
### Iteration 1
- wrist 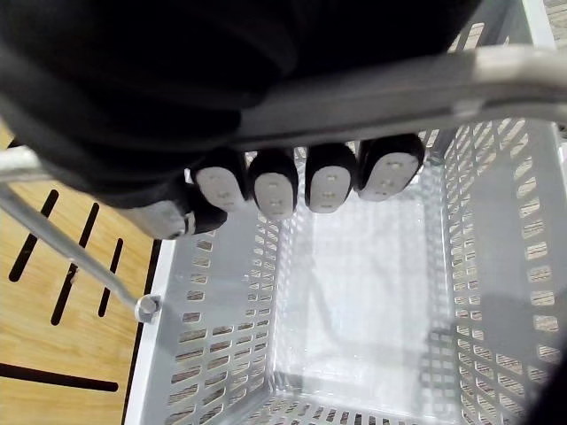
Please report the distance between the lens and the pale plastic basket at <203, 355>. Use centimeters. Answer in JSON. {"answer_cm": 22.8}

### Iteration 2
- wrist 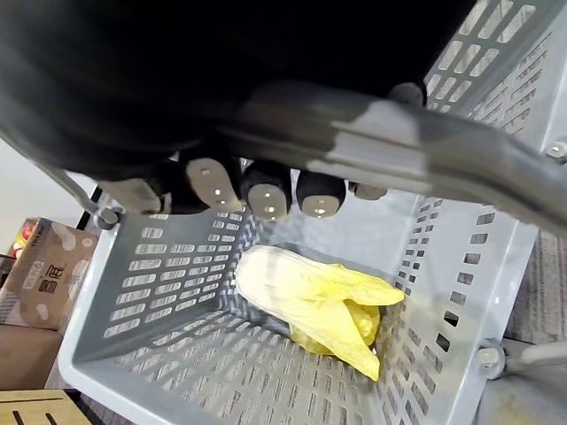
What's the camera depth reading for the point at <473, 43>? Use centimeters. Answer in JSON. {"answer_cm": 19.6}
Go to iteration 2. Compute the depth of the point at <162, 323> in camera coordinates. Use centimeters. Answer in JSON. {"answer_cm": 28.5}

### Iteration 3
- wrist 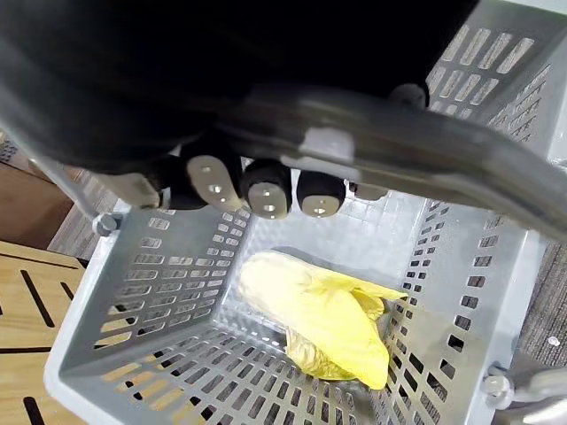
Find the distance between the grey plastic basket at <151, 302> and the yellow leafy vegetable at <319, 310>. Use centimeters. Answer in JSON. {"answer_cm": 17.8}
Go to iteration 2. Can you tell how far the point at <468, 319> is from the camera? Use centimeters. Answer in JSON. {"answer_cm": 14.4}

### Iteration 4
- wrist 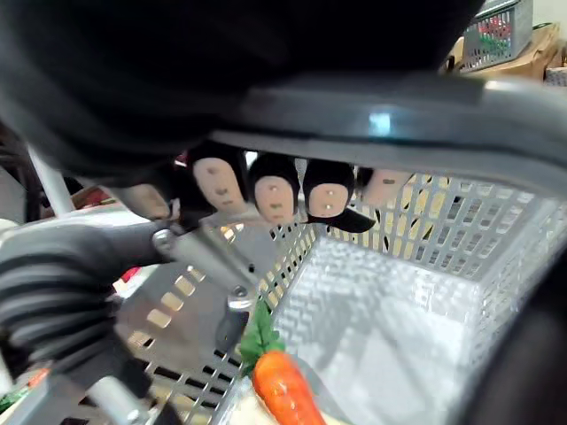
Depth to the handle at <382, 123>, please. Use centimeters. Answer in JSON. {"answer_cm": 5.3}
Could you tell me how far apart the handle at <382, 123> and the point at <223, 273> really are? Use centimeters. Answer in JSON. {"answer_cm": 10.4}

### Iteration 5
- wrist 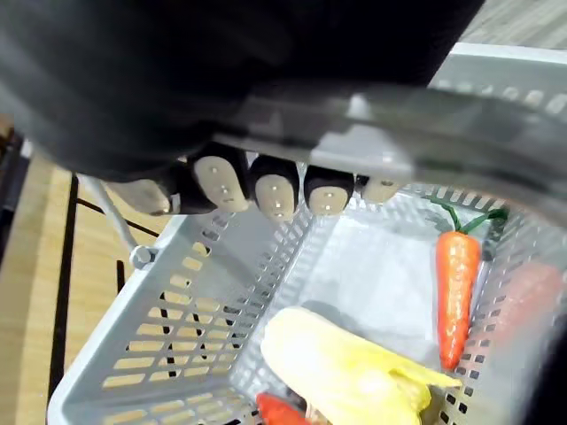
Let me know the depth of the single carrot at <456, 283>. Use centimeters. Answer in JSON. {"answer_cm": 25.3}

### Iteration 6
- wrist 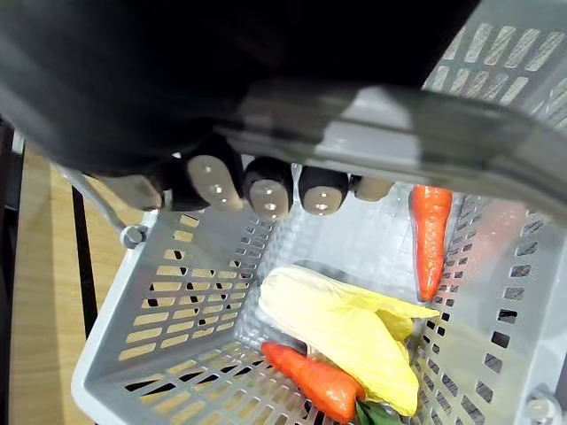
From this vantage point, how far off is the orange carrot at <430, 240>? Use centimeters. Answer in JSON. {"answer_cm": 28.7}
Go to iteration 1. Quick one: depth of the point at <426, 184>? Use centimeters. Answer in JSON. {"answer_cm": 32.8}
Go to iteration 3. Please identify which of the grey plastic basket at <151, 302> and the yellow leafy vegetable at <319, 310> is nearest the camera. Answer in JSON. {"answer": "grey plastic basket"}
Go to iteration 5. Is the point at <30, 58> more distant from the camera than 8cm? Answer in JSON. {"answer": false}
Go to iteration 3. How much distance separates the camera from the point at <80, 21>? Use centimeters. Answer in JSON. {"answer_cm": 3.9}
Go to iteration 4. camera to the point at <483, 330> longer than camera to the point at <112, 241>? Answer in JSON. {"answer": true}
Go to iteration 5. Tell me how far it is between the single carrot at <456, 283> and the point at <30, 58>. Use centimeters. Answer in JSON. {"answer_cm": 31.0}
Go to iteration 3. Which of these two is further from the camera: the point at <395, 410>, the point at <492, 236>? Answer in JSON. {"answer": "point at <395, 410>"}
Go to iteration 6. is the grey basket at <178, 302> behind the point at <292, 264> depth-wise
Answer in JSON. {"answer": false}
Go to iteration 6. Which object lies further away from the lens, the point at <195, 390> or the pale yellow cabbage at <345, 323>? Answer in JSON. {"answer": "pale yellow cabbage at <345, 323>"}
